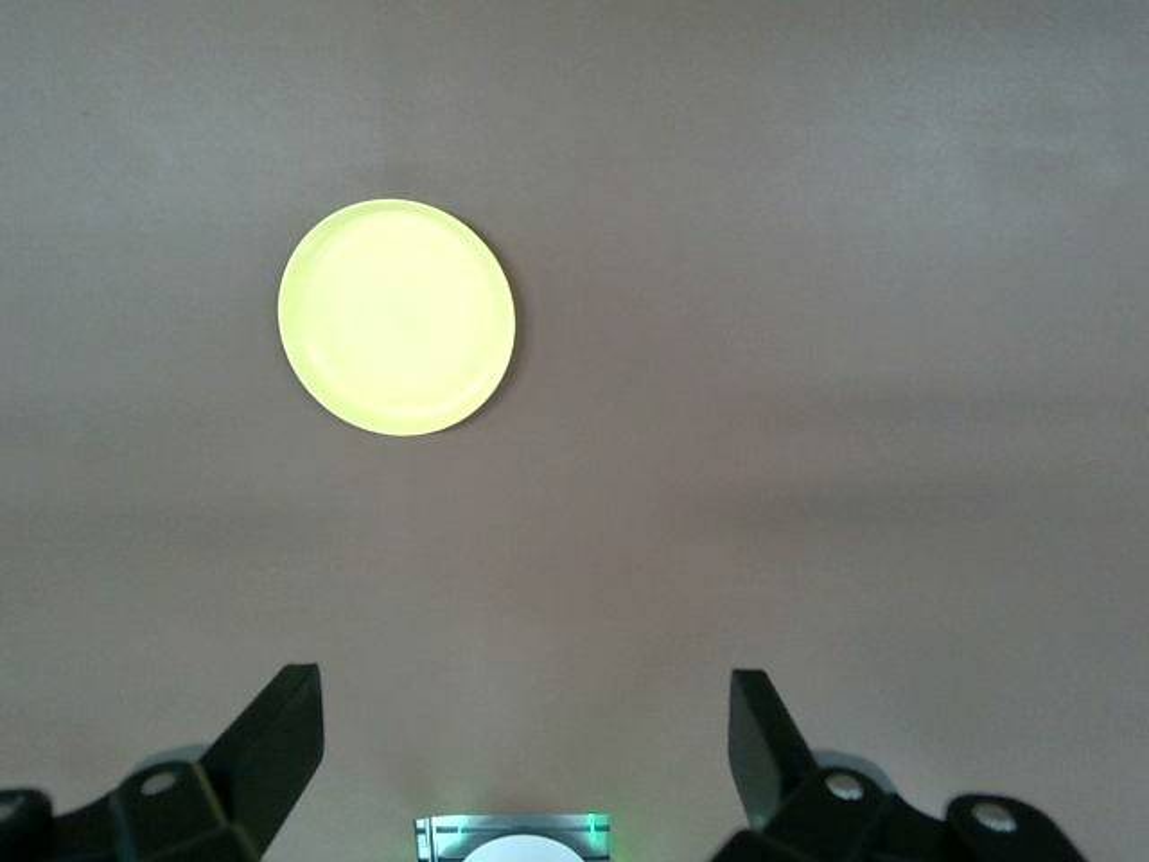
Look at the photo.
the yellow plate real width: 19 cm
